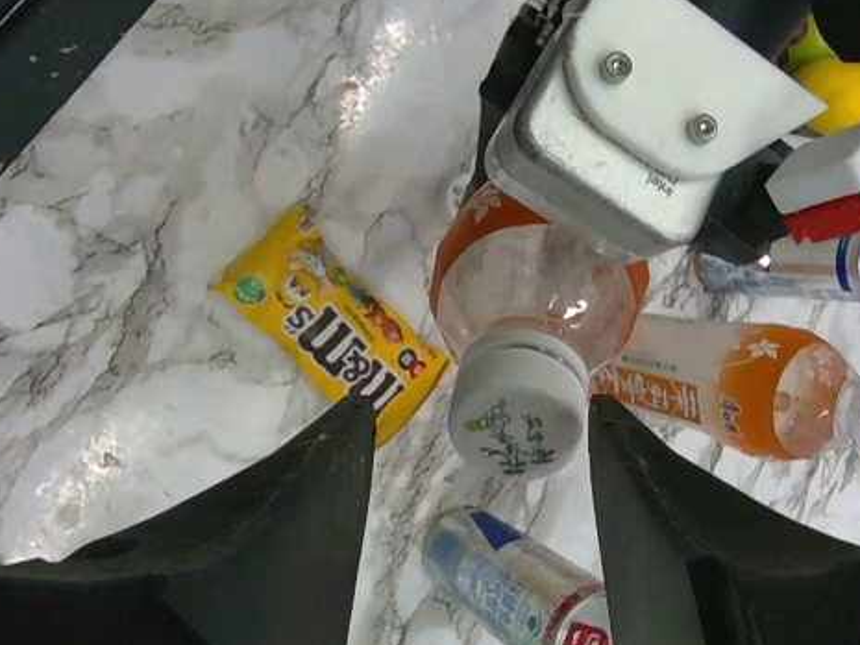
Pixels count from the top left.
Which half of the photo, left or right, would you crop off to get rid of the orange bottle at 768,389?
right

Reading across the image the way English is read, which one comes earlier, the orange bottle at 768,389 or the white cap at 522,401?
the white cap

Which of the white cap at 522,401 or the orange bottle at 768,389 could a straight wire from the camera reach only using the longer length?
the orange bottle

